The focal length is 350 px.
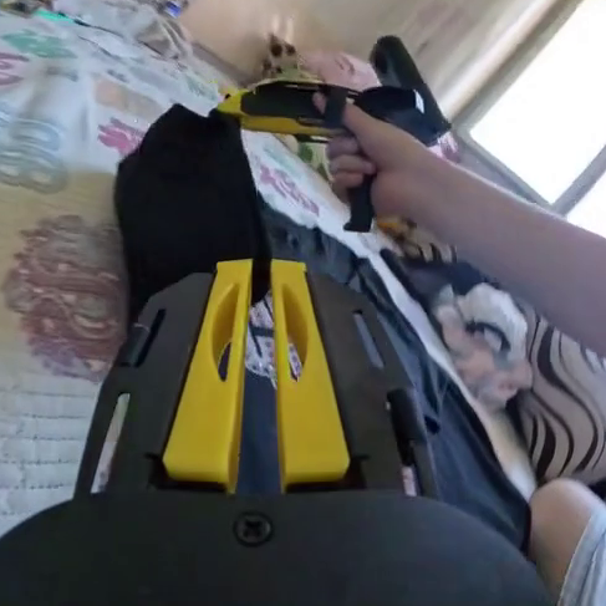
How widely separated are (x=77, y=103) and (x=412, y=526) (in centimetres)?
64.8

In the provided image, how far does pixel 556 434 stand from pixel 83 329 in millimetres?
1039

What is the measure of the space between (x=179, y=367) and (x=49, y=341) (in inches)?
8.16

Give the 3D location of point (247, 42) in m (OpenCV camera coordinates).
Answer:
(-0.322, -1.622, 1.795)

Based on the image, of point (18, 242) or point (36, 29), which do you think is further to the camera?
point (36, 29)

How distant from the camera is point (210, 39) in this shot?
167.5 cm

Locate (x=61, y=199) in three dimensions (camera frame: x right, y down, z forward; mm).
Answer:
(-256, -104, 305)

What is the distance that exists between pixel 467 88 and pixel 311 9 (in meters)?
1.15

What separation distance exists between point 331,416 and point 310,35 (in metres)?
2.61

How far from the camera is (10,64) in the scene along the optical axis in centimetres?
37.3

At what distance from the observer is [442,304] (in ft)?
3.40

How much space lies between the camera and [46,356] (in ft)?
0.69

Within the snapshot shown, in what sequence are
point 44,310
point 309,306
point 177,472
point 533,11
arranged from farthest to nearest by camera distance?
point 533,11 → point 44,310 → point 309,306 → point 177,472

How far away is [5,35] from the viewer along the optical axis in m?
0.42

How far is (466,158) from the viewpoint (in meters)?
1.71

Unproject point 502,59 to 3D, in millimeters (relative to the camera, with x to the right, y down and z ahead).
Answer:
(1339, -1494, 1709)

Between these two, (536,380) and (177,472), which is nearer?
(177,472)

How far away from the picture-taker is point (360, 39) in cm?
209.5

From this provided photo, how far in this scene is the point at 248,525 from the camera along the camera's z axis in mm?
53

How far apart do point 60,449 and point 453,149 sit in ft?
6.42

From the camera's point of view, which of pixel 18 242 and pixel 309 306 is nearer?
pixel 309 306

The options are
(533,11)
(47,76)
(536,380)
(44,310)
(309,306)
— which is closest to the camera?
(309,306)

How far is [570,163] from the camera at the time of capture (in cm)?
154.8
